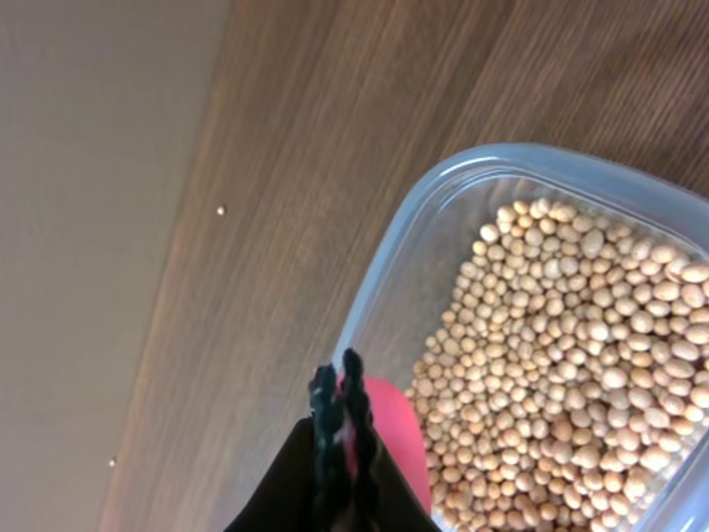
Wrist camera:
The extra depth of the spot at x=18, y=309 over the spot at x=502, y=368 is 19.2 cm.
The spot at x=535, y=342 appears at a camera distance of 18.3 cm.
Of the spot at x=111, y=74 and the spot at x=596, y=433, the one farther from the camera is the spot at x=111, y=74.
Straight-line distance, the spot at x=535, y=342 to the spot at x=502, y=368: 1.8 cm.
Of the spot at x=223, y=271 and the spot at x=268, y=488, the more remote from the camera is the spot at x=223, y=271.
